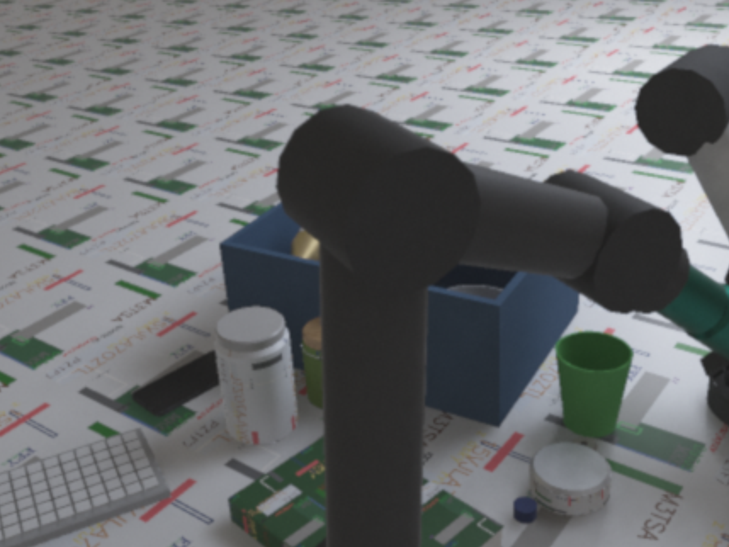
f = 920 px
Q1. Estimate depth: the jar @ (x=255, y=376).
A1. Roughly 105.9cm.

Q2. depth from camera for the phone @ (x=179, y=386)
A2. Roughly 121.7cm from the viewpoint.

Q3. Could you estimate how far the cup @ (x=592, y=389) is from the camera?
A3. I'd say 105.1cm.

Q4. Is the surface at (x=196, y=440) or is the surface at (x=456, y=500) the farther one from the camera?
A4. That's the surface at (x=196, y=440).

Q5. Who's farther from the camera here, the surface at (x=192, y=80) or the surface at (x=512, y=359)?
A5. The surface at (x=192, y=80) is the more distant one.

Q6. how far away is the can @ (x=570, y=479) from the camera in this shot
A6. It's about 98.1cm away.

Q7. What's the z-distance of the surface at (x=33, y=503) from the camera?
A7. It's about 101.7cm away.

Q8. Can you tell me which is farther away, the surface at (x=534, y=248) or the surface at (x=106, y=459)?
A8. It would be the surface at (x=106, y=459).

